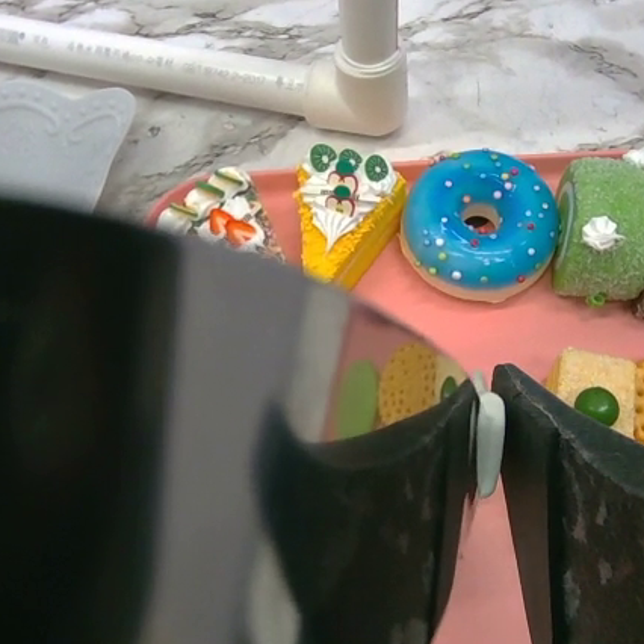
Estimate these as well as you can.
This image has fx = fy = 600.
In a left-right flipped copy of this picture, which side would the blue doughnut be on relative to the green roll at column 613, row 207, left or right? right
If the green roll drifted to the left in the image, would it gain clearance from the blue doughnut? no
